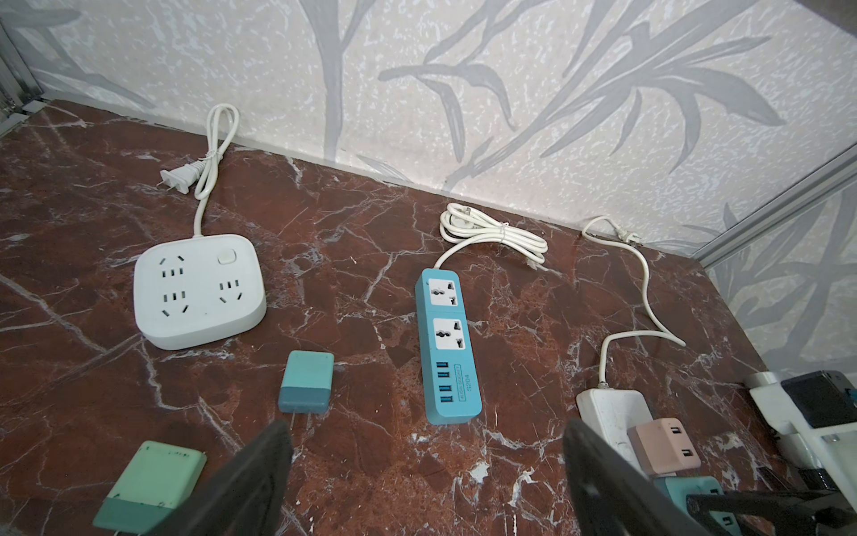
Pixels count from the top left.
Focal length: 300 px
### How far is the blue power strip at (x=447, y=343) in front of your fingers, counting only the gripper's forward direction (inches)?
7.6 inches

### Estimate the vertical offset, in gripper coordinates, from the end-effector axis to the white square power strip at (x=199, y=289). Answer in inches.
Down: 2.1 inches

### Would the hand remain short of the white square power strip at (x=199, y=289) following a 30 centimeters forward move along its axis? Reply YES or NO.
NO

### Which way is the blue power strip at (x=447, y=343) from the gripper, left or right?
Right

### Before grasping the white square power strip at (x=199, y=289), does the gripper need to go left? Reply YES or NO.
YES

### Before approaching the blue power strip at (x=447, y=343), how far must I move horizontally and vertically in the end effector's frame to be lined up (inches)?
Right: 1.0 inches / down: 5.0 inches

